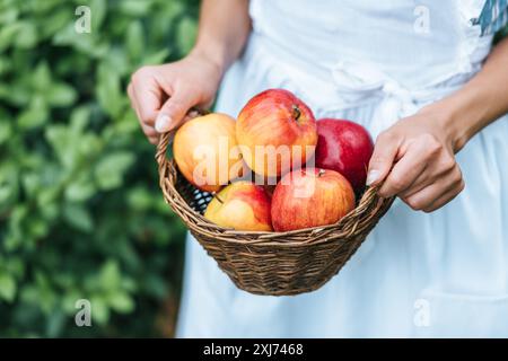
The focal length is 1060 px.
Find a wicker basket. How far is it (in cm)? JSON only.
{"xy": [271, 248], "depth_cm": 95.4}
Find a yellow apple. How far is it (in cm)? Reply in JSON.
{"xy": [241, 208], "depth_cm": 99.5}
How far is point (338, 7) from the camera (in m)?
1.08
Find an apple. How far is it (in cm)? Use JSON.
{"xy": [276, 132], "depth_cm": 100.9}
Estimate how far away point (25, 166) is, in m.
1.46
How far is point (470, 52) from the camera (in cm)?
105.8
